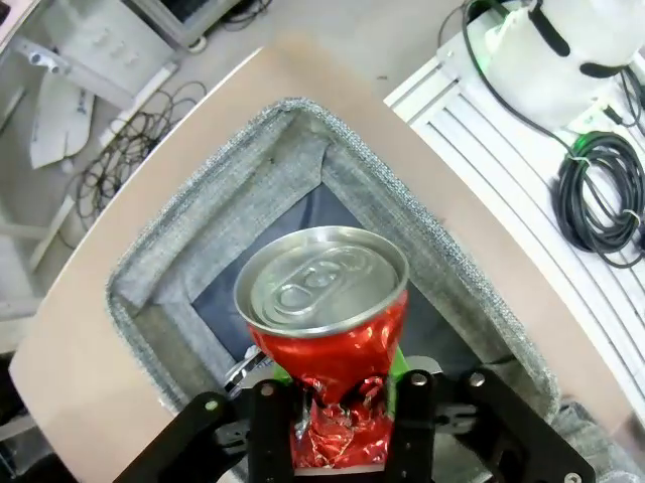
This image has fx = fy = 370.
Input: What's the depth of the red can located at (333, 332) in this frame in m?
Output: 0.098
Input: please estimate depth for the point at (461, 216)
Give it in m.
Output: 0.285
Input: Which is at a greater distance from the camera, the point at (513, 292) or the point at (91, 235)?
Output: point at (91, 235)
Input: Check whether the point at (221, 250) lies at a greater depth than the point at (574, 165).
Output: Nope.
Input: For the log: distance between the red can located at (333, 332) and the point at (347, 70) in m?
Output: 0.280
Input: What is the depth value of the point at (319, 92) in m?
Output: 0.309
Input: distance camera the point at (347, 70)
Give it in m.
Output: 0.307
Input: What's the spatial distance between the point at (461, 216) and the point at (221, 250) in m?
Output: 0.201
